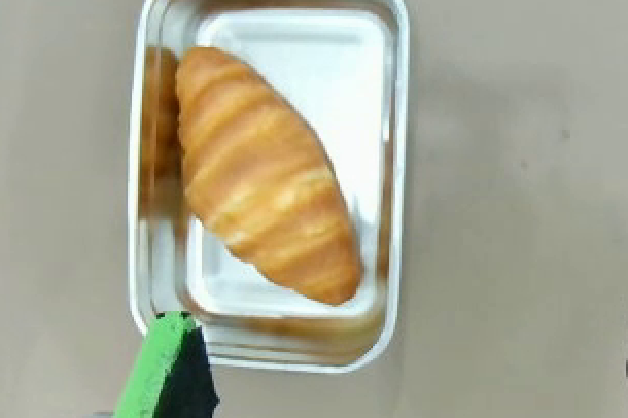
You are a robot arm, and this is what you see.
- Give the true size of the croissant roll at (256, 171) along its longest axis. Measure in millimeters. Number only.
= 129
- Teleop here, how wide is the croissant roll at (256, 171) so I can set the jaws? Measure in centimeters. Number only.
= 6.8
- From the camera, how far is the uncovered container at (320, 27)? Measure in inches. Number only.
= 15.1
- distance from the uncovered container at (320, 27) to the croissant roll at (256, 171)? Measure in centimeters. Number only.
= 8.6
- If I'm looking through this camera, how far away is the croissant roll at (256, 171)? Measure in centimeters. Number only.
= 34.7
